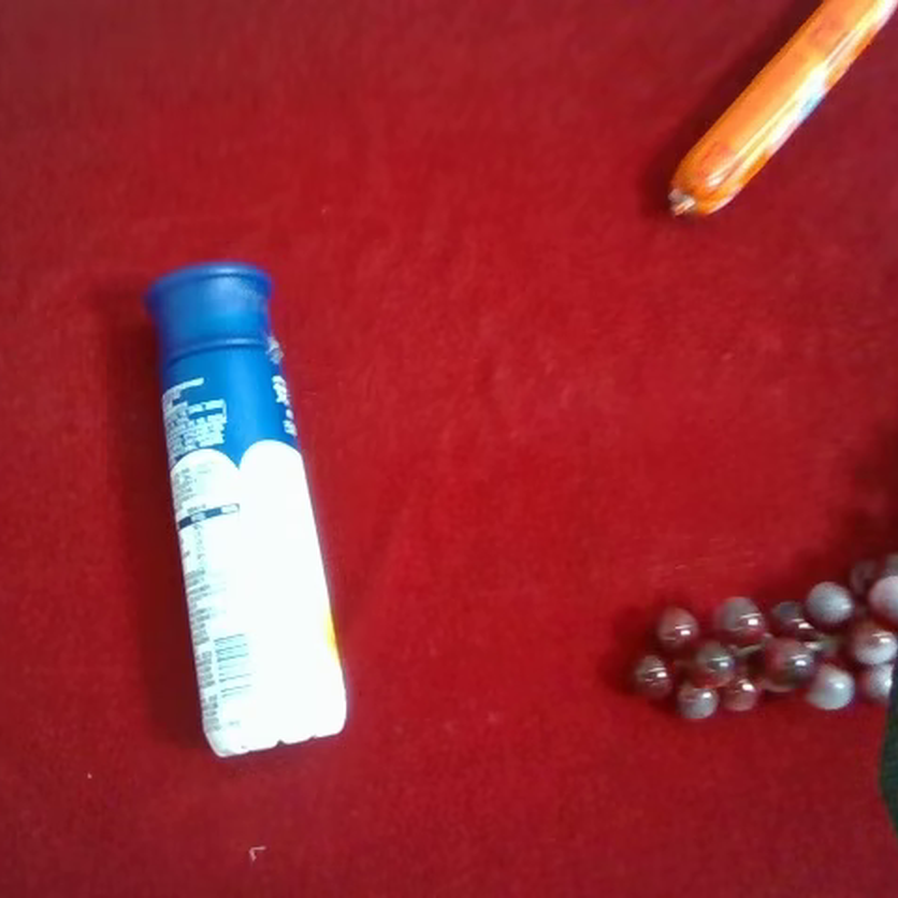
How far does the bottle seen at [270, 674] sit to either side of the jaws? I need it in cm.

3.8 cm to the left.

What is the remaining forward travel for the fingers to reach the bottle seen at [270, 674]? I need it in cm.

22.4 cm.

